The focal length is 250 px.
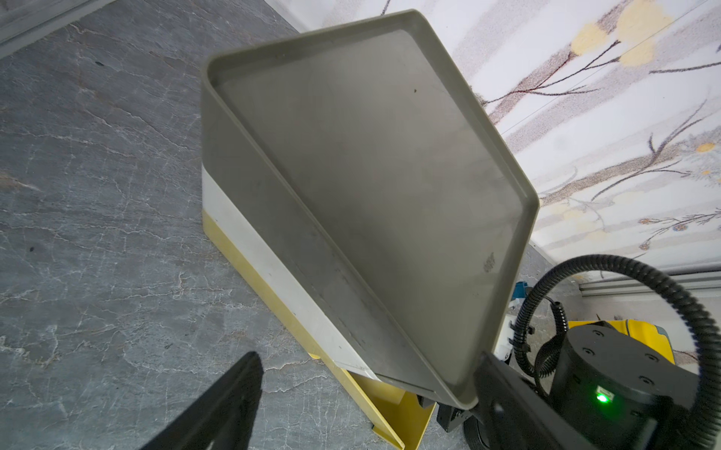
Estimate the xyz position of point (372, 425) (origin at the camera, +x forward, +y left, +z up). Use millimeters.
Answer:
(310, -8, -235)

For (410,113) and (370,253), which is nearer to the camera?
(370,253)

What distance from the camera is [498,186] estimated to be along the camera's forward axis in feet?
0.721

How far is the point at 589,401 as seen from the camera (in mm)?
151

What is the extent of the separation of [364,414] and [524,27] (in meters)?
0.554

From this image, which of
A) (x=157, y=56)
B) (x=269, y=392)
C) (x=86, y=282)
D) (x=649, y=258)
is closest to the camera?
(x=86, y=282)

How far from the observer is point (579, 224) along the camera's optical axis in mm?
632

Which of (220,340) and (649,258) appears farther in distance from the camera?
(649,258)

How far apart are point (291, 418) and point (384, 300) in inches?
9.00

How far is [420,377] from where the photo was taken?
13.4 centimetres

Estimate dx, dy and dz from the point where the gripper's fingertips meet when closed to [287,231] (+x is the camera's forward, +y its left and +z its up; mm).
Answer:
(36, 41, 46)

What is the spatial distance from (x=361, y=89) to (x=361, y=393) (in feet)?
0.908

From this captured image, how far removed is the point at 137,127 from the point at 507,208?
375 millimetres

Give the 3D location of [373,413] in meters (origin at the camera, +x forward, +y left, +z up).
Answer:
(0.283, -0.009, -0.202)

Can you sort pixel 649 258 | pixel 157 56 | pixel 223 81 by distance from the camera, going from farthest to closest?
pixel 649 258 → pixel 157 56 → pixel 223 81

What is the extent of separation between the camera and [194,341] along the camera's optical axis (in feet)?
0.791

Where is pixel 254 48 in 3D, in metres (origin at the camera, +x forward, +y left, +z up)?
(0.117, 0.052, 0.076)

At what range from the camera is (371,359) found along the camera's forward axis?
0.541 feet

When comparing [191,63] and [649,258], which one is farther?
[649,258]

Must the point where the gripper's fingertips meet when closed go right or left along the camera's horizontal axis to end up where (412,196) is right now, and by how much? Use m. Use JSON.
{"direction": "right", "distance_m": 0.029}

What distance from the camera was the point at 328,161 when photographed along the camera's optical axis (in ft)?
0.431

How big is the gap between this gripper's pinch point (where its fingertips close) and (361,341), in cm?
6.4

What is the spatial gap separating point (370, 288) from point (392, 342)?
0.036 metres

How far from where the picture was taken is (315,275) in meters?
0.141

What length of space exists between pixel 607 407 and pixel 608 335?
0.189 feet

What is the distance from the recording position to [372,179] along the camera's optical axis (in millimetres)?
145

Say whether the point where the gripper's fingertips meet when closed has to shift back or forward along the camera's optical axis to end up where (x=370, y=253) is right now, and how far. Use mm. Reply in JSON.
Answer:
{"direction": "forward", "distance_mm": 35}
